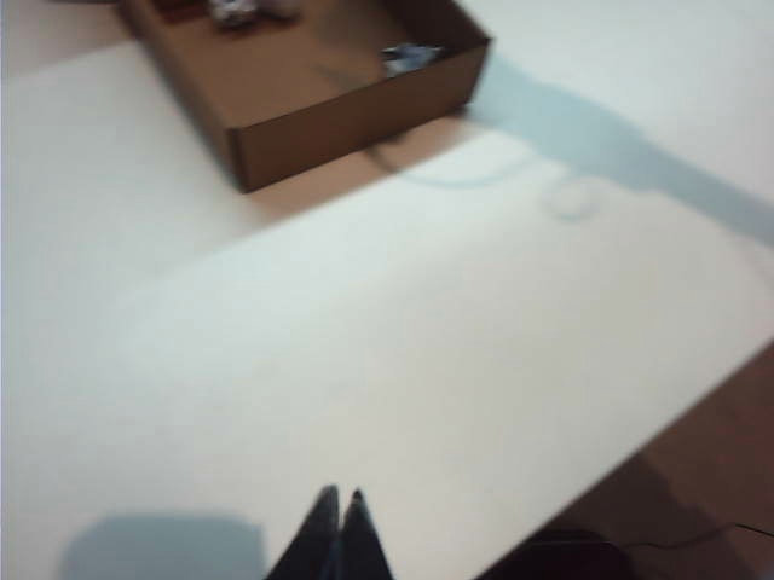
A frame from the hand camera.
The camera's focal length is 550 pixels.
Along the approach vector, what's the offset from the TCP to the box @ (x=350, y=115) in cm? Leave out the unit.
32.2
What is the vertical displacement of the box @ (x=350, y=115) from the gripper axis in the tool frame in cm?
up by 0.3
